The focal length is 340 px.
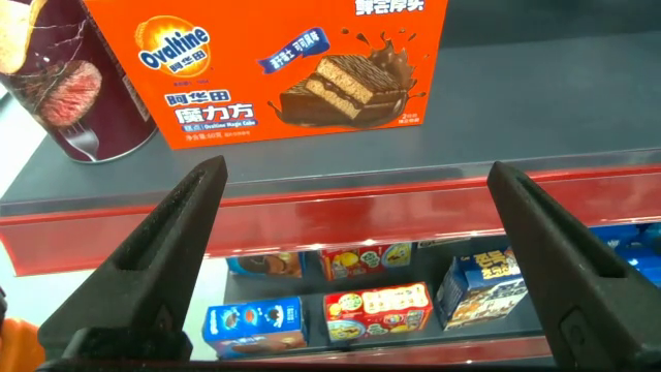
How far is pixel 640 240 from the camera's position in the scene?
0.50 metres

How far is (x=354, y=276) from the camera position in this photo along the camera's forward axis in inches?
22.32

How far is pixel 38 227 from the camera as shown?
0.20 meters

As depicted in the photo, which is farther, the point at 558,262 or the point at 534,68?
the point at 534,68

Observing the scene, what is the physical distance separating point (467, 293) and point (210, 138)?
353 mm

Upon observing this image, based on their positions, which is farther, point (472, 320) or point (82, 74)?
point (472, 320)

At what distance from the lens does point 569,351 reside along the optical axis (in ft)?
0.27

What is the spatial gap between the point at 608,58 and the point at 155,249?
342 mm

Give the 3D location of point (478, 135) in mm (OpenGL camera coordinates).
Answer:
(95, 35, -216)

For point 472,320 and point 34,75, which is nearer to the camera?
point 34,75

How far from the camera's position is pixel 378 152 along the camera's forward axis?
0.21 metres

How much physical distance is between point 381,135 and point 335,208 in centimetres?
5.8

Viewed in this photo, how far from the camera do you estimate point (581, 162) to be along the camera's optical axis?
20.0 centimetres

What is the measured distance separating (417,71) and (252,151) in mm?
111

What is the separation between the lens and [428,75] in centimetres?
19.4

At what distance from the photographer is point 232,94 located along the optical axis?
194mm

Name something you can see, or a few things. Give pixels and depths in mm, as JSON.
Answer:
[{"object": "orange box", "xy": [289, 62], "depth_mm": 181}, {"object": "purple can", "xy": [71, 84], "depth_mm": 184}]

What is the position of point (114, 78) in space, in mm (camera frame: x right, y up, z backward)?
(-125, 65, -194)
